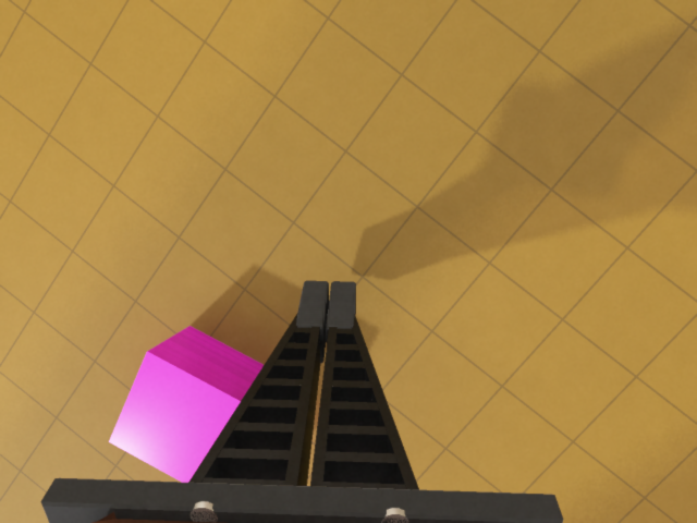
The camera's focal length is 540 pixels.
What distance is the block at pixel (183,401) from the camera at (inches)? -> 6.8 in.
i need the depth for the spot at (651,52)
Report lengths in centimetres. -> 16.6 cm.
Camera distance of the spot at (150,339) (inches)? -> 8.1 in.
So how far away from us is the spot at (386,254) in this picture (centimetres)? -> 18.8 cm.
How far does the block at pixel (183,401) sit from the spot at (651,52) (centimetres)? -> 18.3 cm.
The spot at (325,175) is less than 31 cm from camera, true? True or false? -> True.
